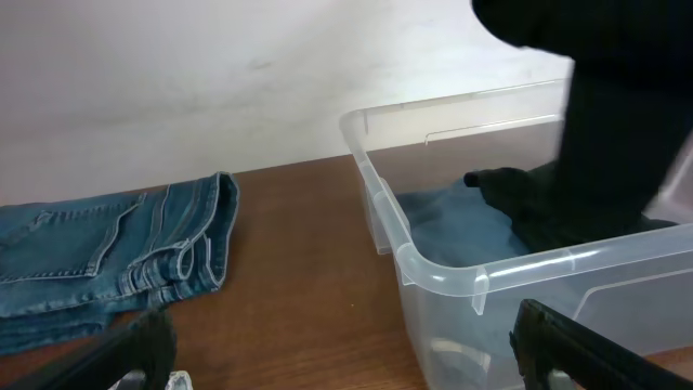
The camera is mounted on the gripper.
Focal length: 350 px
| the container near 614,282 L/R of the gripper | right |
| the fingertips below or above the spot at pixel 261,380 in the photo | above |
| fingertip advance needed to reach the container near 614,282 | 6.7 centimeters |
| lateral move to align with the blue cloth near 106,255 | left: 25.5 centimeters |
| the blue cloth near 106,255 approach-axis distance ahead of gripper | 23.2 centimeters |
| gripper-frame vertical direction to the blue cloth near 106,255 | down |
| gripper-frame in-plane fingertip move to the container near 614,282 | right: 13.4 centimeters, down: 4.3 centimeters |
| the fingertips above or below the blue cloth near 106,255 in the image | below |
